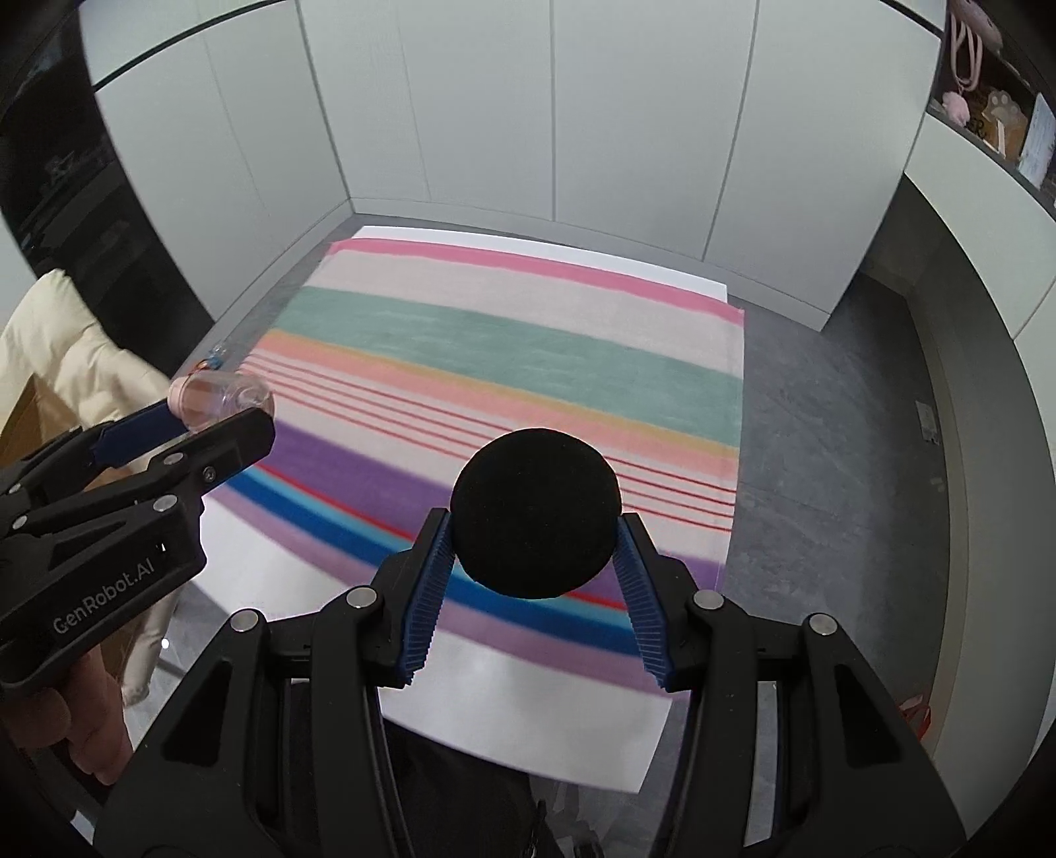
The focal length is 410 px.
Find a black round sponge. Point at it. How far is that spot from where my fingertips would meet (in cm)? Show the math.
Where the fingertips would meet: at (532, 528), depth ≈ 12.9 cm
Black round sponge: at (536, 505), depth ≈ 11.8 cm
Forward = object depth − fingertip depth = 11.8 − 12.9 = -1.1 cm
Right of the fingertips ≈ 0.1 cm
Down from the fingertips ≈ -1.1 cm
Distance = √(forward² + right² + down²) = √((-1.1)² + 0.1² + (-1.1)²) = 1.6 cm
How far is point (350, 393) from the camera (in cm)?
39.0
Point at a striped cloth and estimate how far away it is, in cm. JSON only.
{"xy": [420, 346], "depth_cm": 41.8}
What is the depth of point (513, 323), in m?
0.430
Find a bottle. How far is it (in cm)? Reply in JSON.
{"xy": [203, 397], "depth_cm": 12.8}
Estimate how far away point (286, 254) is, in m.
1.246
